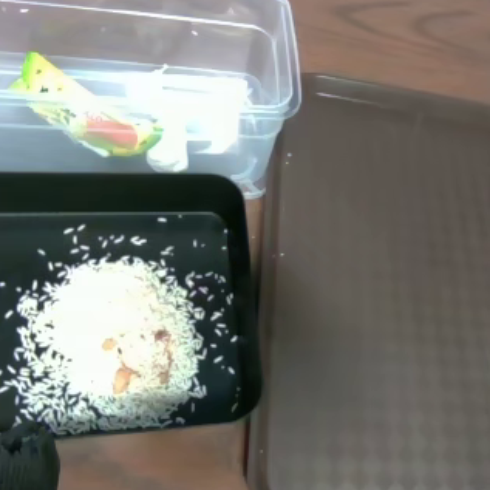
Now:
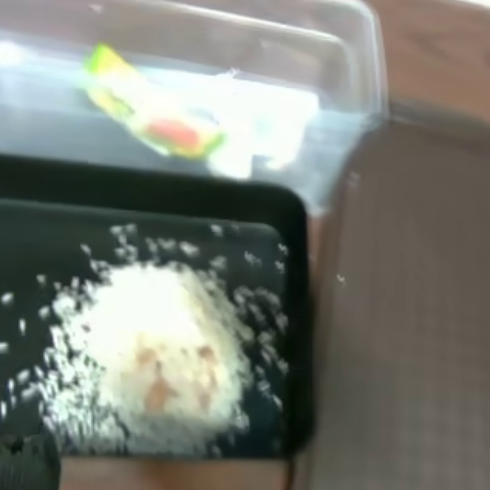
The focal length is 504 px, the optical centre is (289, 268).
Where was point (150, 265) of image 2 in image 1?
[103, 261]
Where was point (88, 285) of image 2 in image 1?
[48, 286]
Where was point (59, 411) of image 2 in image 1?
[34, 403]
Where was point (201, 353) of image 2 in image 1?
[158, 336]
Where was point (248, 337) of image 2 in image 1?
[200, 317]
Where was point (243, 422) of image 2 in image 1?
[201, 392]
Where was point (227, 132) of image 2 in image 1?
[163, 127]
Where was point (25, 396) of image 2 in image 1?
[1, 393]
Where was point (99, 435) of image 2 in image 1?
[73, 418]
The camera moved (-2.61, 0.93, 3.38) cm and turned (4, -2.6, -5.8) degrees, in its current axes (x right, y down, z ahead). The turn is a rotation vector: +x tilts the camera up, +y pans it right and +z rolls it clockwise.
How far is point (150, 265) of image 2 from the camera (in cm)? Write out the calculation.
Same point in image 1: (103, 261)
Lens distortion: small
Without the rotation = (103, 261) rotated by (-4, 2.6, 5.8) degrees = (128, 279)
Parallax in x = 128 - 150 = -22 px
Pixels from centre = 128 - 289 = -161 px
Depth = (focal length * move right - pixels from centre * move ahead) / parallax = (504 * (-2.61) - (-161) * 3.38) / (-22) = (-1315.44 - (-544.18)) / (-22) = -771.26 / (-22) = 35.1 cm
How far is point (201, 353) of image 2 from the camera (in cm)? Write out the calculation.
Same point in image 1: (158, 336)
Lens distortion: small
Without the rotation = (158, 336) rotated by (-4, 2.6, 5.8) degrees = (173, 359)
Parallax in x = 173 - 201 = -28 px
Pixels from centre = 173 - 289 = -116 px
Depth = (focal length * move right - pixels from centre * move ahead) / parallax = (504 * (-2.61) - (-116) * 3.38) / (-28) = (-1315.44 - (-392.08)) / (-28) = -923.36 / (-28) = 33.0 cm
